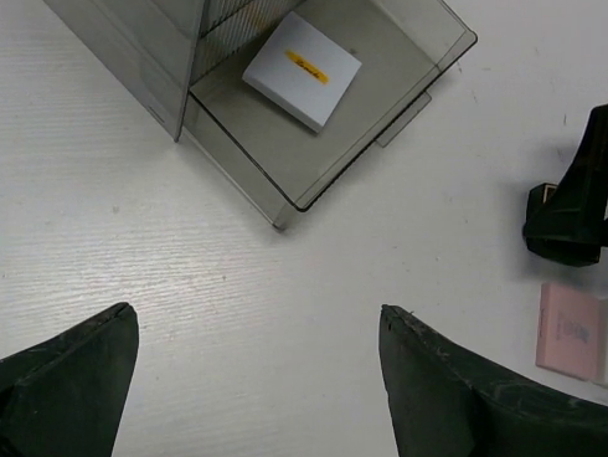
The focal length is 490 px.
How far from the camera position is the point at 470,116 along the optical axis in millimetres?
471

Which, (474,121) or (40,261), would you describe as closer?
(40,261)

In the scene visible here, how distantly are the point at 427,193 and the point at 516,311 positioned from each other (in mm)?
126

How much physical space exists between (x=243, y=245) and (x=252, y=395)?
0.107 meters

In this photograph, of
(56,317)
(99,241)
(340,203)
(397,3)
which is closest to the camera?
(56,317)

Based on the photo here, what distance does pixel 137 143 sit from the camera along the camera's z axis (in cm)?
35.6

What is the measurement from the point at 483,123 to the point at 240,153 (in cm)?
26.0

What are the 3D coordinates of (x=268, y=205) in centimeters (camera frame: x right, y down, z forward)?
(-2.6, -1.6, 35.4)

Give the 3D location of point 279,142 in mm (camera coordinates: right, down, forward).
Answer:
(-20, -68, 395)

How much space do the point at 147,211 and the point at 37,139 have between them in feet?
0.296

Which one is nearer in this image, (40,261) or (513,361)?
(40,261)

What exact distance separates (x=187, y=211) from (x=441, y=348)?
0.903 feet

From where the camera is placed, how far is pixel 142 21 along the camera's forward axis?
28.3 centimetres

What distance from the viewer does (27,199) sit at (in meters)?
0.318

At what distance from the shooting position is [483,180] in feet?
1.483

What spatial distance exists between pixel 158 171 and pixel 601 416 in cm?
33.1

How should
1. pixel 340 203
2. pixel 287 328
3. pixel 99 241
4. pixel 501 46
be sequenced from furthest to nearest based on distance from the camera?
pixel 501 46 > pixel 340 203 > pixel 287 328 > pixel 99 241

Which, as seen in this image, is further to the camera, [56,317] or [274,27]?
[274,27]

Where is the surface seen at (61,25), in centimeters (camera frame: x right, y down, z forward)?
(-18.2, -15.2, 36.2)

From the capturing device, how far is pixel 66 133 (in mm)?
340

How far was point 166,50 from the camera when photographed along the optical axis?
0.938 feet

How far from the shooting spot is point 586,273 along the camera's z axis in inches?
18.05

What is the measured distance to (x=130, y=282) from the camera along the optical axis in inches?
12.75
